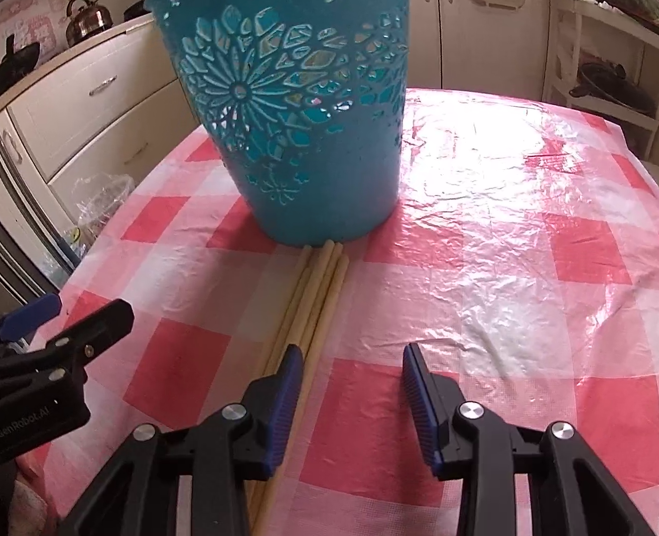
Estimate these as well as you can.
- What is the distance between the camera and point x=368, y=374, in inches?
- 4.9 in
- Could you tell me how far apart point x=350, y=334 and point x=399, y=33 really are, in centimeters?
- 14.0 cm
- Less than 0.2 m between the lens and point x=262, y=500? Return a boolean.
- true
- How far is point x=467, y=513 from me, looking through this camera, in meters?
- 0.043 m
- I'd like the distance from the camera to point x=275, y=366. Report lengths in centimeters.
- 13.5 cm
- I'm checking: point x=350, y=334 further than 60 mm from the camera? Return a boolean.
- true
